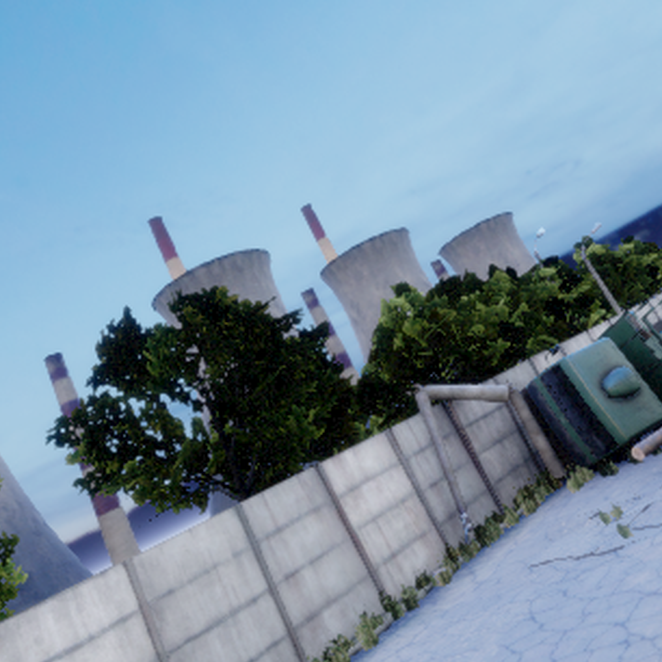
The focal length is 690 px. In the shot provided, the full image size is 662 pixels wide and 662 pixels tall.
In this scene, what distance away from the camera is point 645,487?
55.7ft

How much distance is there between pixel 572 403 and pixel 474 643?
1085 cm

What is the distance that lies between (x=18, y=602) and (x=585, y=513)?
245 feet

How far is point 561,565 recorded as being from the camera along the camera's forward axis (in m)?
14.6

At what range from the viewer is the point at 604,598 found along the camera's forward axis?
465 inches

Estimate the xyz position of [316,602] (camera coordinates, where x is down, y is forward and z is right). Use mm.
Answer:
(5991, 16526, -407)

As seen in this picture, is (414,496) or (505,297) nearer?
(414,496)

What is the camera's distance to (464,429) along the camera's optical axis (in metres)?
22.4

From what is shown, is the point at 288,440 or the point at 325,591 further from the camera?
the point at 288,440

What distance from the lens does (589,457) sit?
2142 cm

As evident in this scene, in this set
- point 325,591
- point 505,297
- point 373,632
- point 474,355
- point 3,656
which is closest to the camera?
point 3,656

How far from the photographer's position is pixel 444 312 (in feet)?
90.4

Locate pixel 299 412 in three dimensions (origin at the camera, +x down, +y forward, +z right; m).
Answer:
(2.35, 21.67, -1.06)

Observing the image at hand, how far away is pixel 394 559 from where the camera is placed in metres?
18.5

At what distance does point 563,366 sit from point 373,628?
9546 mm

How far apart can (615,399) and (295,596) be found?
1073cm

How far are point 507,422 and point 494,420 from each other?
68 cm

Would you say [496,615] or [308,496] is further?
[308,496]

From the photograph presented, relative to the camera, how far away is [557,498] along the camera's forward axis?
20937 mm

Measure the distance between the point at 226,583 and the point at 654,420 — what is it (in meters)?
12.8

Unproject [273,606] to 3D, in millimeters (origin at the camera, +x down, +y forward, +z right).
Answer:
(5805, 15697, -1316)

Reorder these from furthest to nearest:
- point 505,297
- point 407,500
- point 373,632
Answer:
point 505,297 → point 407,500 → point 373,632

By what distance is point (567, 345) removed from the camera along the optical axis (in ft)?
96.3
